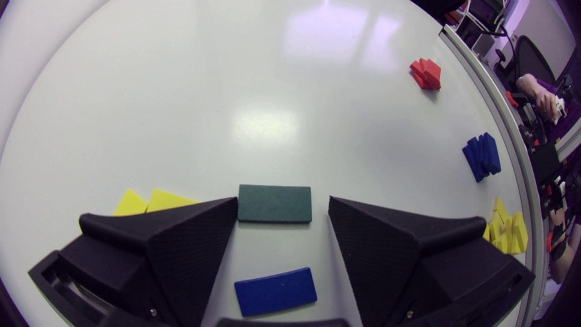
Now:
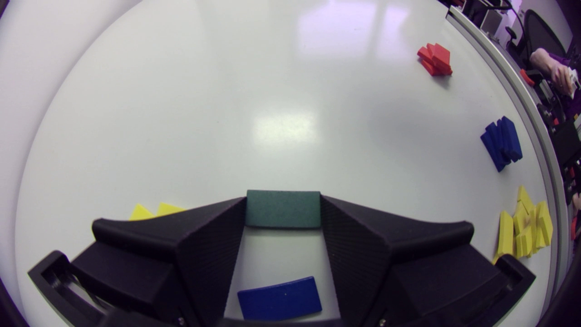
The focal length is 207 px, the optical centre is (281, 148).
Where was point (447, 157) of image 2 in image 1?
[431, 164]
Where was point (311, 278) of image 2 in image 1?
[307, 269]
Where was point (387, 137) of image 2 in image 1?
[378, 141]
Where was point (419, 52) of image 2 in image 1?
[412, 66]
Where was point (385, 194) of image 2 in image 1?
[375, 193]
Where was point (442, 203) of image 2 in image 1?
[426, 205]
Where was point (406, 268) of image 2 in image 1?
on the gripper
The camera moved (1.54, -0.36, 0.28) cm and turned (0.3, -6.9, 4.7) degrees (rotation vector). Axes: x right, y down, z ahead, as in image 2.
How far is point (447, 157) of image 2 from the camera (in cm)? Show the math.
In image 1: (431, 164)
Lens distortion: too large to triangulate
Depth ≈ 12.4 cm
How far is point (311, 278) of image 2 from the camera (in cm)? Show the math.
In image 1: (307, 269)
Lens distortion: too large to triangulate
Depth ≈ 9.2 cm
